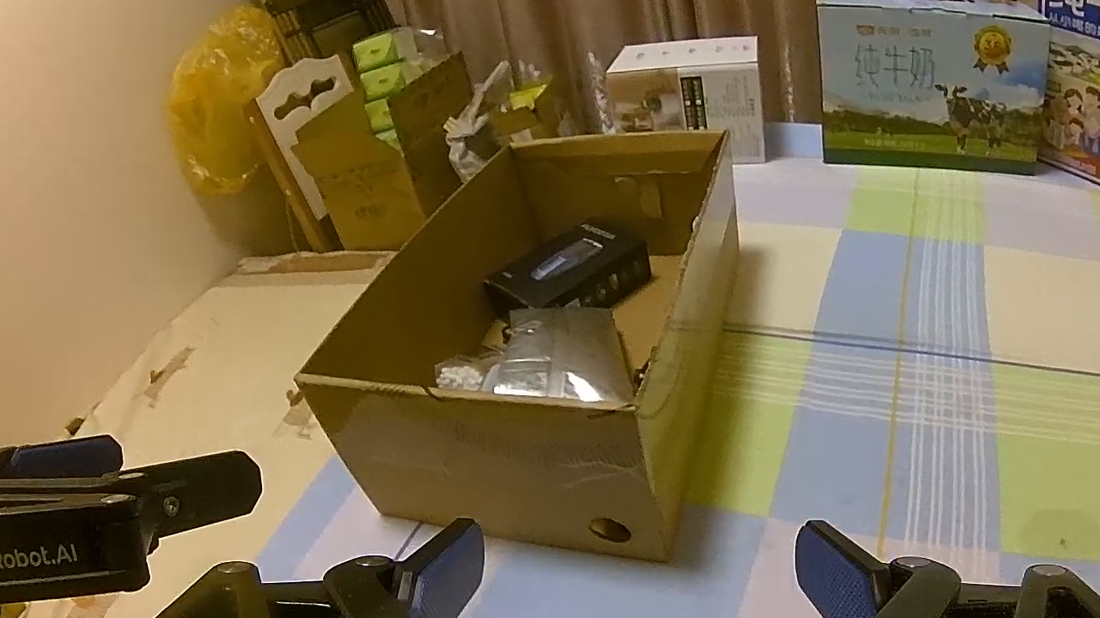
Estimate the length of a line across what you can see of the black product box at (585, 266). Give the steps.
Physical span ≈ 14.2 cm
Opposite edges: (486, 278), (648, 259)
Apparent span = √((648 - 486)² + (278 - 259)²) = 163 px
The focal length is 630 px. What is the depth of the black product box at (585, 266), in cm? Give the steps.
Distance from the camera = focal length × physical span / apparent span = 630 × 14.2 / 163 = 54.9 cm
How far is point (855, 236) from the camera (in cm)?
57.7
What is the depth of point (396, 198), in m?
1.23
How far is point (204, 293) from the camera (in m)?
1.42
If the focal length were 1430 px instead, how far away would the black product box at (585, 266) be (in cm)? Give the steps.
Distance from the camera = focal length × physical span / apparent span = 1430 × 14.2 / 163 = 124.6 cm
